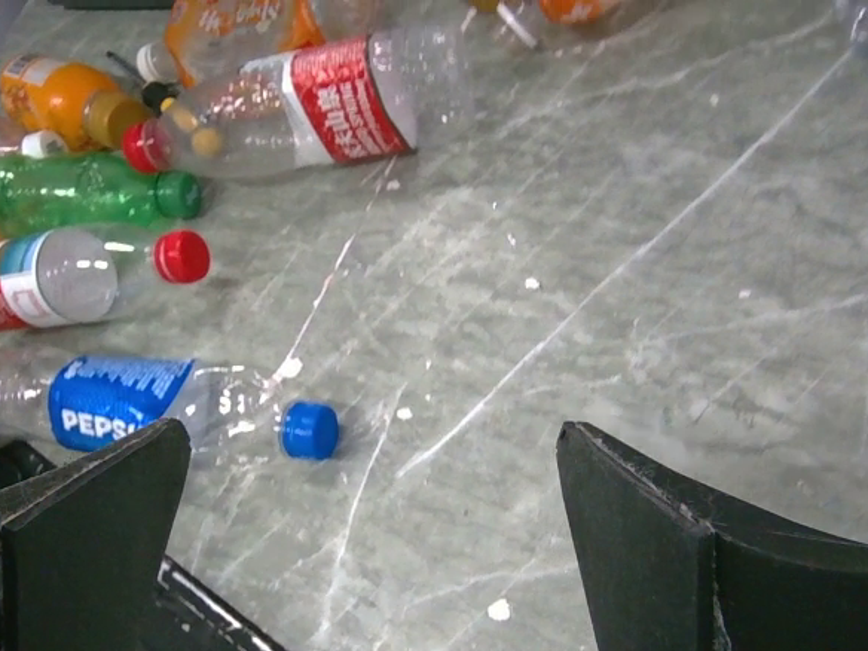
Q: If the image were rotated 90 degrees counterclockwise, would the red cap near <182, 253> be below or above the green bottle near <40, 193>?
A: above
Q: Which direction in the camera image, right or left, would you advise sending the gripper so it ends up nearer the green bottle near <40, 193>?
A: left
Q: If the gripper and the red cap near <182, 253> were listed in the camera's left-to-right order, would the red cap near <182, 253> come last?
A: no
